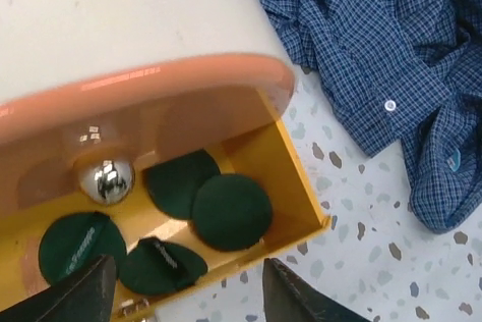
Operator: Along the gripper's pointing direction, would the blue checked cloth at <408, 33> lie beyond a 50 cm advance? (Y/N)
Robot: N.
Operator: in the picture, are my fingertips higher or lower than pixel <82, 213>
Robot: Lower.
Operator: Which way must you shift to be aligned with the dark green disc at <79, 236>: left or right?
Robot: left
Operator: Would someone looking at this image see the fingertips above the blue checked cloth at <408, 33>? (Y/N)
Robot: N.
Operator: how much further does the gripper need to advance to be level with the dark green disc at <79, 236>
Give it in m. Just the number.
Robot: 0.061
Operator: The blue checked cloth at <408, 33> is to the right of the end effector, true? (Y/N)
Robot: Y.
